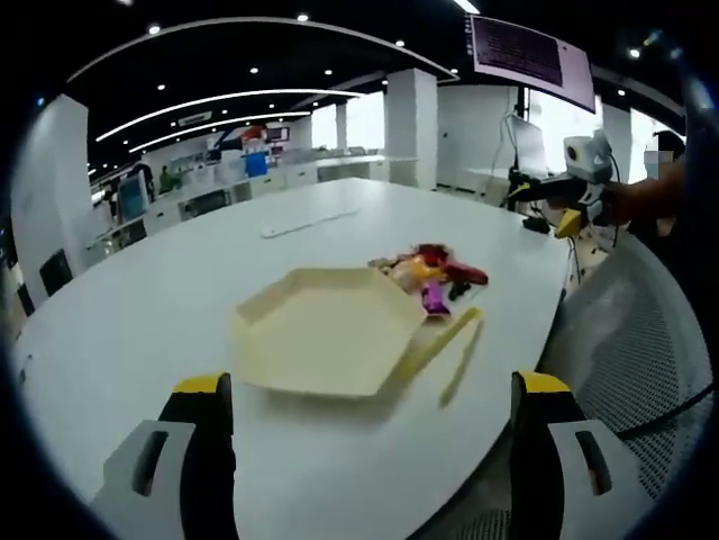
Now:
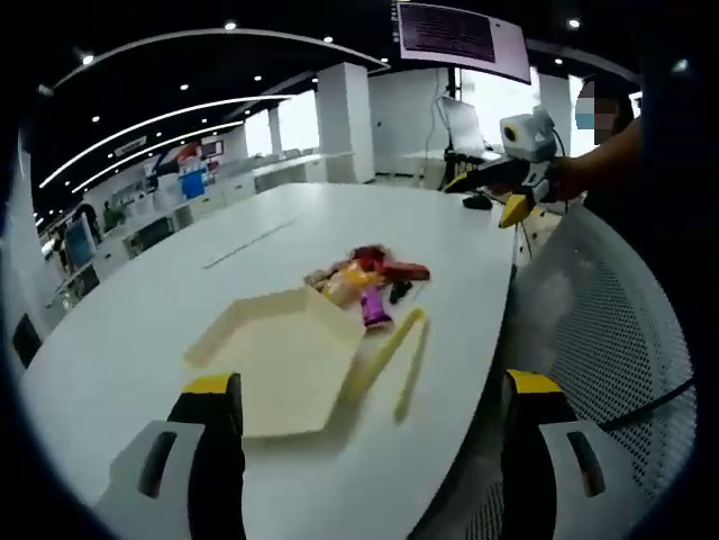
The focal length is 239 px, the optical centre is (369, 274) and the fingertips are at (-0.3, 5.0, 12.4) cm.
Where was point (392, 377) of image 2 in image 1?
[442, 364]
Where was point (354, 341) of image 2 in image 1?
[413, 324]
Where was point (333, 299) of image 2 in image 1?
[398, 283]
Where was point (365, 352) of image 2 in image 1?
[421, 338]
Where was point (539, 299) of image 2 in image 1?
[584, 318]
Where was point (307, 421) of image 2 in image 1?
[359, 386]
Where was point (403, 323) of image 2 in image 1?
[460, 318]
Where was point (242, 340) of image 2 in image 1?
[298, 306]
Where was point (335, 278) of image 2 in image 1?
[399, 266]
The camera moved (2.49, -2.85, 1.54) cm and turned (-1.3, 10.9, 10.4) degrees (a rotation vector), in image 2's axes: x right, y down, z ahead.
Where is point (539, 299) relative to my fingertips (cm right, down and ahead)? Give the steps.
Match in image 1: (584, 318)
Lens distortion: too large to triangulate
Depth ≈ 25.0 cm
Right of the camera ≈ 22.0 cm
Down from the camera ≈ 3.3 cm
Offset = (right, down, depth) - fingertips = (22.0, 3.3, 25.0) - (-0.3, 5.0, 12.4) = (22.3, -1.7, 12.6) cm
Is that point where the fingertips would close? no
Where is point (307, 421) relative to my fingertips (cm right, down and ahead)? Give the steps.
Match in image 1: (359, 386)
Lens distortion: too large to triangulate
Depth ≈ 18.0 cm
Right of the camera ≈ -5.6 cm
Down from the camera ≈ 13.3 cm
Offset = (right, down, depth) - fingertips = (-5.6, 13.3, 18.0) - (-0.3, 5.0, 12.4) = (-5.3, 8.3, 5.6) cm
Is that point where the fingertips would close? no
